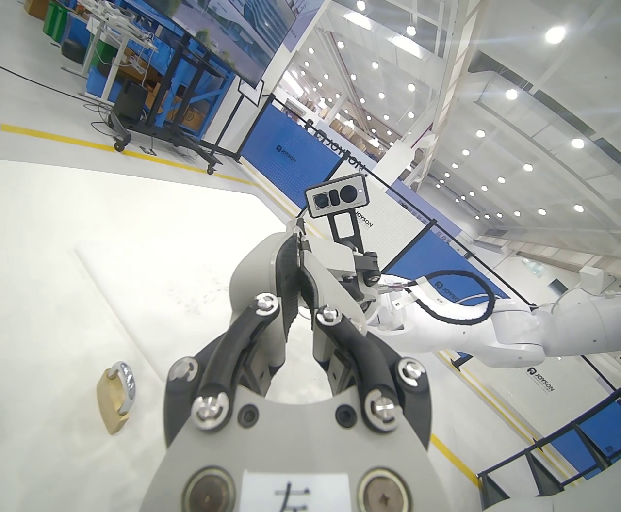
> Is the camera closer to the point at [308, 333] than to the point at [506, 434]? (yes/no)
yes
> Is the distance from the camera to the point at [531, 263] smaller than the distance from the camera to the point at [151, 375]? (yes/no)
no
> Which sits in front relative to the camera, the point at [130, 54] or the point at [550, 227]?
point at [130, 54]
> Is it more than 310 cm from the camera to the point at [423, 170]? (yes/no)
yes
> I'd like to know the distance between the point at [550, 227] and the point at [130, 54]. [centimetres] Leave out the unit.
861
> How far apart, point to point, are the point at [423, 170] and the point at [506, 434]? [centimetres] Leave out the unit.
596
